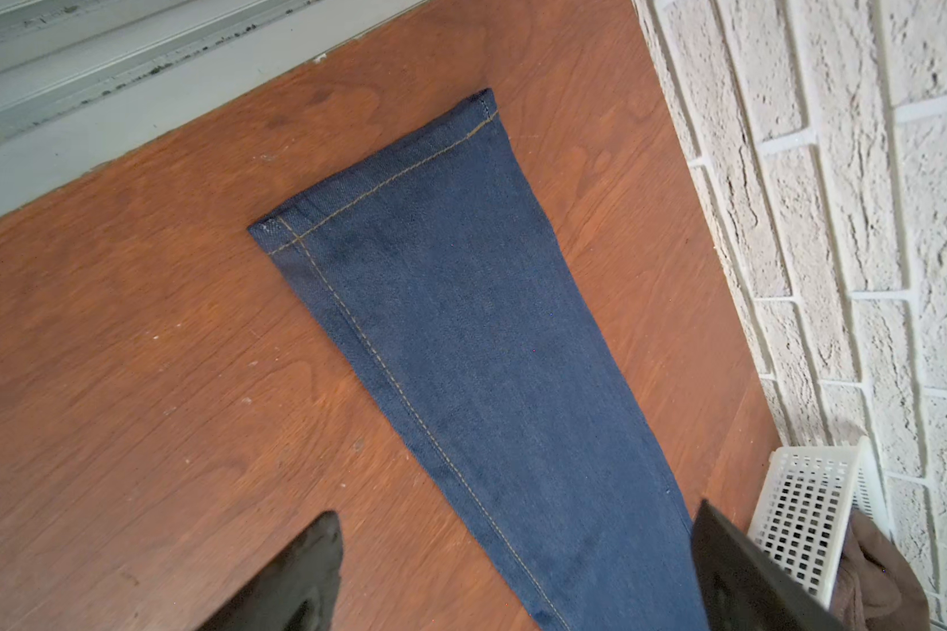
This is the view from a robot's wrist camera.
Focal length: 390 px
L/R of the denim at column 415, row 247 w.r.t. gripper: left
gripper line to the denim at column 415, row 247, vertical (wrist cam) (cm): up 1.5
